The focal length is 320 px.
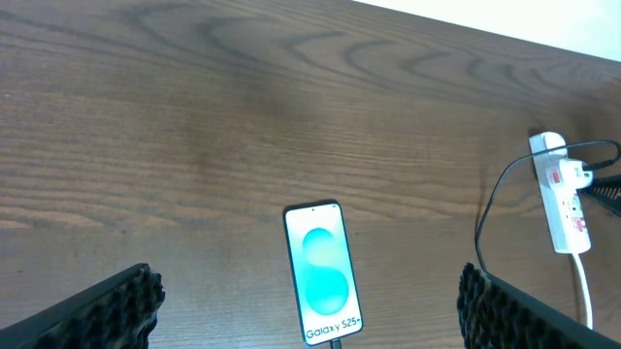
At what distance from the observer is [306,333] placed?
1.167 ft

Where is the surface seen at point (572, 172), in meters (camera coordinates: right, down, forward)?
(0.410, -0.004, 0.492)

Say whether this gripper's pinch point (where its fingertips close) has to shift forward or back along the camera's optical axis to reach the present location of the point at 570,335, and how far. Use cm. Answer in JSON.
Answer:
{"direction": "back", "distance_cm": 3.5}

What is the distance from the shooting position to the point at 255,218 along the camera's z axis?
0.37 metres

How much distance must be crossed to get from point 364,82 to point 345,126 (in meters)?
0.08

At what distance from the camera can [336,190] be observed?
0.41 meters

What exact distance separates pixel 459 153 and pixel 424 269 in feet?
0.64

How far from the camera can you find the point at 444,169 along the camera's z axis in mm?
484

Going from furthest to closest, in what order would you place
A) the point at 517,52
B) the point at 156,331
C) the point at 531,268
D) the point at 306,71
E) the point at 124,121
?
the point at 517,52, the point at 531,268, the point at 306,71, the point at 124,121, the point at 156,331

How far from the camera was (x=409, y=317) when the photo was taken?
40.7 centimetres

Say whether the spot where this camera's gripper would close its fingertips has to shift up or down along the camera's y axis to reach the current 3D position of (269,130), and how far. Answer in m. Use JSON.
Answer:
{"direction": "up", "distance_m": 0.091}

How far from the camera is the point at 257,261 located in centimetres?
36.2

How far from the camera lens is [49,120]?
327mm

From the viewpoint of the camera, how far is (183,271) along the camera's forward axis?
335 mm

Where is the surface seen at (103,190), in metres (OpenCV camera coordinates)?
(-0.220, 0.016, 0.328)

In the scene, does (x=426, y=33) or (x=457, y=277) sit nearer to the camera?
(x=457, y=277)

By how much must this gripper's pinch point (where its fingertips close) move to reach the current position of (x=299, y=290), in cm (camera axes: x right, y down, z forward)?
(-1.5, 10.0, 26.9)

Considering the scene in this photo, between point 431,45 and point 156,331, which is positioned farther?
point 431,45

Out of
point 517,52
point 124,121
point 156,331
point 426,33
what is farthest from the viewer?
point 517,52

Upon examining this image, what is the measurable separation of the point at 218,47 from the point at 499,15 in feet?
1.65

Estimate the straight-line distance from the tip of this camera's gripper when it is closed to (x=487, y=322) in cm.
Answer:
5.0

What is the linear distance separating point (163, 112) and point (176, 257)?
6.54 inches

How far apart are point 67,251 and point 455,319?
469mm

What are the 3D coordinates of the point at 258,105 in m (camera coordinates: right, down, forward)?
(-0.070, -0.090, 0.407)

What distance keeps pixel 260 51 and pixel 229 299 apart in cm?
31.5

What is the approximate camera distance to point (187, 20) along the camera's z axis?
1.321ft

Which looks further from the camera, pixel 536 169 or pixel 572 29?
pixel 572 29
